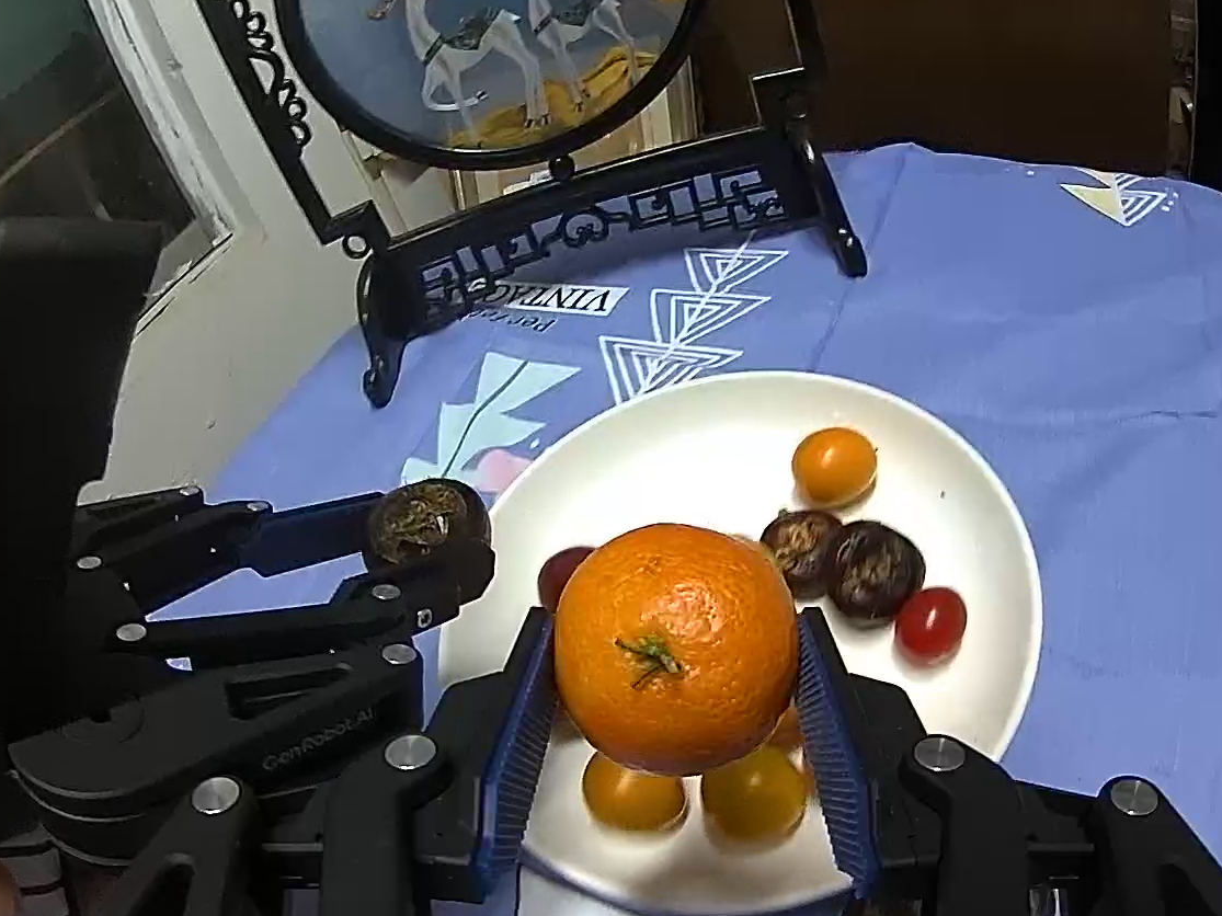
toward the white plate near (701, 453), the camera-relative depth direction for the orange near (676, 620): farther
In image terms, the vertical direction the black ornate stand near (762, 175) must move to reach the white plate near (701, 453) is down.
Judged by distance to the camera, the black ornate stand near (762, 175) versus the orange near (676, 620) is farther.
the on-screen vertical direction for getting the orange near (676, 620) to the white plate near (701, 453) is up
